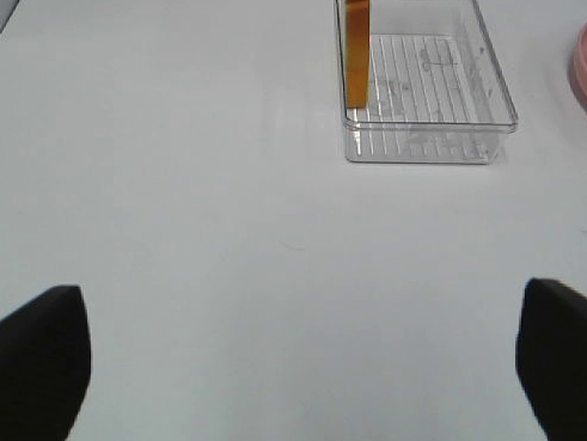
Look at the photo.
Question: Length of the straight line joining the spot at pixel [72, 61] and the spot at pixel [329, 440] in inches? Roughly is fine. Use a full sentence.
Answer: Going straight from the spot at pixel [72, 61] to the spot at pixel [329, 440] covers 16 in.

Question: Camera-to-spot at pixel [287, 387] range in inches? Roughly is fine. Use a full sentence.
Answer: The estimated depth of the spot at pixel [287, 387] from the camera is 14 in.

Question: nearer the camera? the spot at pixel [225, 96] or the spot at pixel [146, 399]
Use a full sentence.
Answer: Measured from the camera, the closer of the spot at pixel [225, 96] and the spot at pixel [146, 399] is the spot at pixel [146, 399].

